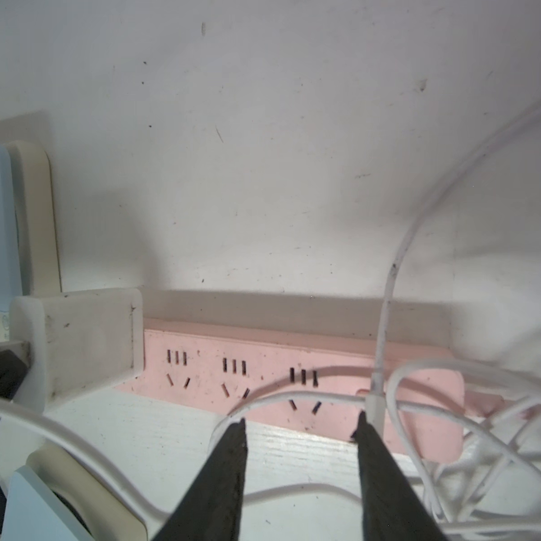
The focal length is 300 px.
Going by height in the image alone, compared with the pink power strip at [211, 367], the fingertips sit lower.
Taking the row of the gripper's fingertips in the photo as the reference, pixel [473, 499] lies below it.
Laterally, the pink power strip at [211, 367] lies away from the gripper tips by 5.2cm to the left.
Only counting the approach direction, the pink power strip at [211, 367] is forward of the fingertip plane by 7.4cm.
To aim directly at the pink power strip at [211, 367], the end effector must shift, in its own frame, down.
